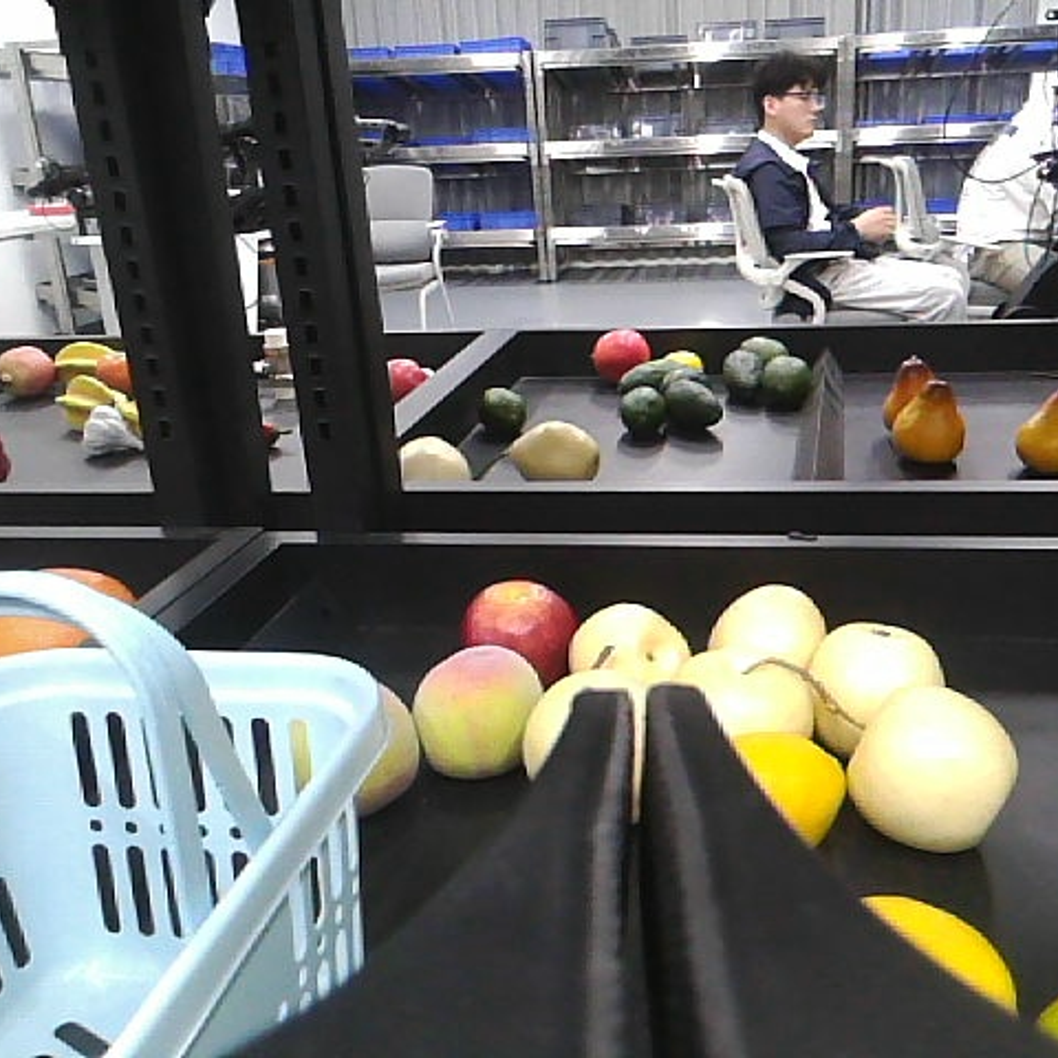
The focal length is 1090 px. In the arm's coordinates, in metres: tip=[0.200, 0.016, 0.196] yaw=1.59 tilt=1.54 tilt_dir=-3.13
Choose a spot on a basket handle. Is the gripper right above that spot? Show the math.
Basket handle: at (173, 693)
Going straight down, the gripper lands: below the picture
Error right in the picture ≈ -0.119 m
Error up in the picture ≈ 0.151 m
Picture right, in the arm's axes = (cos(yaw), sin(yaw)) = (cos(1.59), sin(1.59)) = (-0.019, 1.000)
Picture up, in the arm's axes = (-sin(yaw), cos(yaw)) = (-1.000, -0.019)
Move = error right · picture right + error up · picture up = -0.119 · (-0.019, 1.000) + 0.151 · (-1.000, -0.019) = (-0.149, -0.122) m
Target = tip + move = (0.200, 0.016) + (-0.149, -0.122) = (0.051, -0.106) m
Length of the move = √((-0.149)² + (-0.122)²) = 0.193 m
Lined up (within 0.02 m)? 0.193 ≥ 0.02, so no
